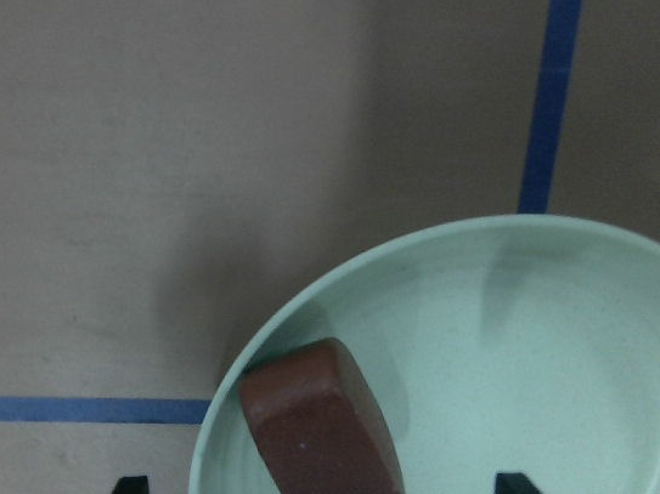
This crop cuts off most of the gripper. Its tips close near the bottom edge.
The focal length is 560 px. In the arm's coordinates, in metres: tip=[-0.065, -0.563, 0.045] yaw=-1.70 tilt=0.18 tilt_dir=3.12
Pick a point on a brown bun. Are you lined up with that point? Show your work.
Brown bun: at (323, 441)
Where the gripper would land: (317, 482)
Error right in the picture ≈ 0.002 m
Error up in the picture ≈ 0.014 m
Picture right, in the arm's axes = (cos(yaw), sin(yaw)) = (cos(-1.70), sin(-1.70)) = (-0.129, -0.992)
Picture up, in the arm's axes = (-sin(yaw), cos(yaw)) = (0.992, -0.129)
Move = error right · picture right + error up · picture up = 0.002 · (-0.129, -0.992) + 0.014 · (0.992, -0.129) = (0.014, -0.004) m
New position = tip + move = (-0.065, -0.563) + (0.014, -0.004) = (-0.051, -0.567) m
Length of the move = √(0.014² + (-0.004)²) = 0.015 m
Lined up (within 0.02 m)? 0.015 < 0.02, so yes
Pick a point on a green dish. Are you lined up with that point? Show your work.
Green dish: at (514, 358)
Where the gripper would land: (317, 482)
Error right in the picture ≈ 0.074 m
Error up in the picture ≈ 0.020 m
Picture right, in the arm's axes = (cos(yaw), sin(yaw)) = (cos(-1.70), sin(-1.70)) = (-0.129, -0.992)
Picture up, in the arm's axes = (-sin(yaw), cos(yaw)) = (0.992, -0.129)
Move = error right · picture right + error up · picture up = 0.074 · (-0.129, -0.992) + 0.020 · (0.992, -0.129) = (0.010, -0.076) m
New position = tip + move = (-0.065, -0.563) + (0.010, -0.076) = (-0.055, -0.639) m
Length of the move = √(0.010² + (-0.076)²) = 0.077 m
Lined up (within 0.02 m)? 0.077 ≥ 0.02, so no
